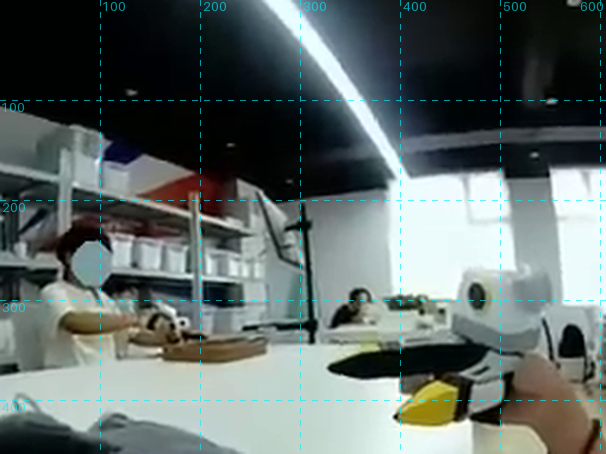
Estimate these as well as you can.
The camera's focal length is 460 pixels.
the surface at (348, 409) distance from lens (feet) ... 2
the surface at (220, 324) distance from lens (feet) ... 15
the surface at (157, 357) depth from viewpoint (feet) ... 5
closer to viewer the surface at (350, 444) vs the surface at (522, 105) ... surface at (350, 444)
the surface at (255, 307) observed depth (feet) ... 16
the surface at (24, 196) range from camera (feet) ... 10
